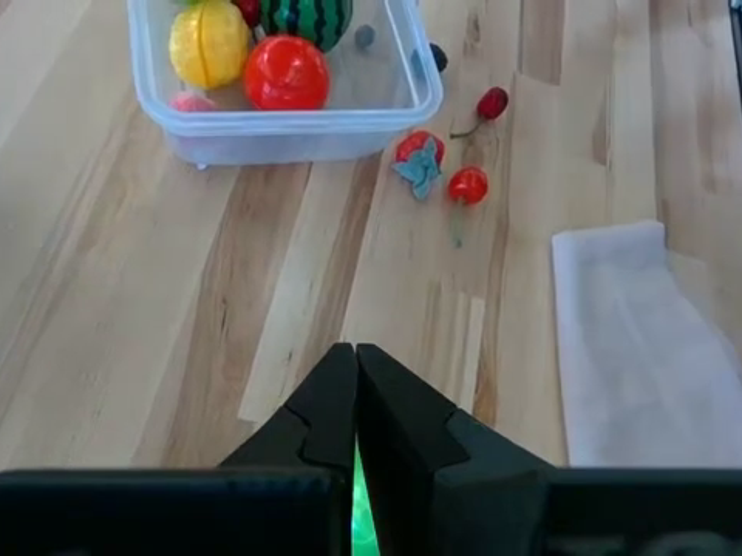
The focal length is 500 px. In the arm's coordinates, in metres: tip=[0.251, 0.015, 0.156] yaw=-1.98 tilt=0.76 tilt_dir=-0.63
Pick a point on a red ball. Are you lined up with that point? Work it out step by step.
Red ball: pixel (288, 77)
Spot straight below the gripper: (272, 438)
Offset right in the picture ≈ -0.002 m
Offset up in the picture ≈ 0.205 m
Picture right, in the arm's axes = (cos(yaw), sin(yaw)) = (cos(-1.98), sin(-1.98)) = (-0.398, -0.917)
Picture up, in the arm's axes = (-sin(yaw), cos(yaw)) = (0.917, -0.398)
Move = offset right × picture right + offset up × picture up = -0.002 × (-0.398, -0.917) + 0.205 × (0.917, -0.398) = (0.189, -0.080) m
New position = tip + move = (0.251, 0.015) + (0.189, -0.080) = (0.440, -0.065) m
Distance to move = √(0.189² + (-0.080)²) = 0.205 m
Lined up (within 0.02 m)? 0.205 ≥ 0.02, so no
